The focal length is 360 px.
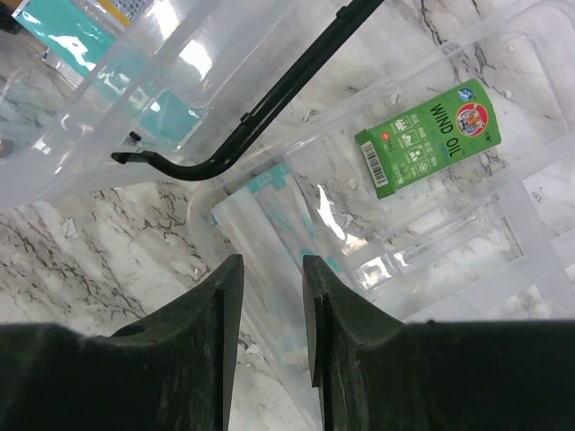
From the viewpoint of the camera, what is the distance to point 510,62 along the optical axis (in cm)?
18.3

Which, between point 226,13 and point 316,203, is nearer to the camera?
point 226,13

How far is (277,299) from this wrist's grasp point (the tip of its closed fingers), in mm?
55

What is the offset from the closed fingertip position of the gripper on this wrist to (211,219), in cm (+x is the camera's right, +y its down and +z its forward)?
(-3.5, -1.7, 4.1)

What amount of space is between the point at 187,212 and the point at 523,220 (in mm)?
184

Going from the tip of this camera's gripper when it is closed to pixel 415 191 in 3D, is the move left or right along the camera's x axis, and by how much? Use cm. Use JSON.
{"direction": "right", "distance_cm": 7.5}

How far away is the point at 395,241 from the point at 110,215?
156 mm

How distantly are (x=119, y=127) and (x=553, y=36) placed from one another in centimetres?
21.6

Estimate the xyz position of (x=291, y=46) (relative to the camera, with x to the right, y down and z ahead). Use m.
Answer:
(0.001, -0.088, 0.181)

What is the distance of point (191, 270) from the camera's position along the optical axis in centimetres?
19.5

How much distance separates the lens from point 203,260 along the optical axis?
0.195 m

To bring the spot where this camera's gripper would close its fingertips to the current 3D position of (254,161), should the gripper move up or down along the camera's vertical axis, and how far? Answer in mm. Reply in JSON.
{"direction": "up", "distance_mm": 48}

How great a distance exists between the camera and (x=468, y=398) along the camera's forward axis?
0.100 feet

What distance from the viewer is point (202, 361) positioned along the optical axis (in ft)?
0.234

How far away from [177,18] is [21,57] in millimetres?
171

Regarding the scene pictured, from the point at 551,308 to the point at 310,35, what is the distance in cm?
20.2

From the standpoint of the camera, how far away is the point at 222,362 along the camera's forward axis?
0.093 meters

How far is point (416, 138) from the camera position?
163 millimetres

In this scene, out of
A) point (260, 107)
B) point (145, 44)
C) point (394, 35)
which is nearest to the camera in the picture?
point (145, 44)

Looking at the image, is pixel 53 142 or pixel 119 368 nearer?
pixel 119 368

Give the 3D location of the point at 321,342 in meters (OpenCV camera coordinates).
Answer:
(0.007, 0.028, 0.079)

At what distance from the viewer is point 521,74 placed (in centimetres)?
18.3

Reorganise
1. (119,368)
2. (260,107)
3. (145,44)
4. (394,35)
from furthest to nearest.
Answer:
(394,35), (260,107), (145,44), (119,368)

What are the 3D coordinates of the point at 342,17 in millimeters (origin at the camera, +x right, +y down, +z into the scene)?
(18, -67, 117)

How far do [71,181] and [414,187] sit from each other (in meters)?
0.163

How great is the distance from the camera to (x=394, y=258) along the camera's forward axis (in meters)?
0.195

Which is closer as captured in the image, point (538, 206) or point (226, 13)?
point (226, 13)
